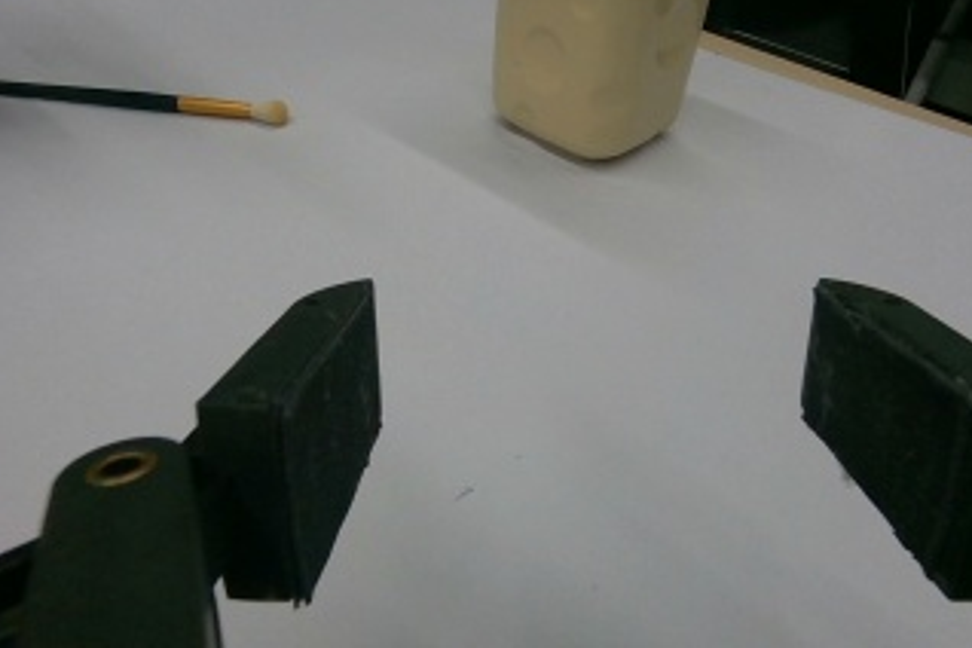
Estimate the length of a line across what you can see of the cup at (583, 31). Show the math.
True size ≈ 9.6 cm
Endpoints: (496, 26), (697, 39)
Apparent size = √((697 - 496)² + (39 - 26)²) = 201 px
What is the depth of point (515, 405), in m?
0.21
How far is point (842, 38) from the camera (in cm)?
208.0
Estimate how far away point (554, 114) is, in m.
0.32
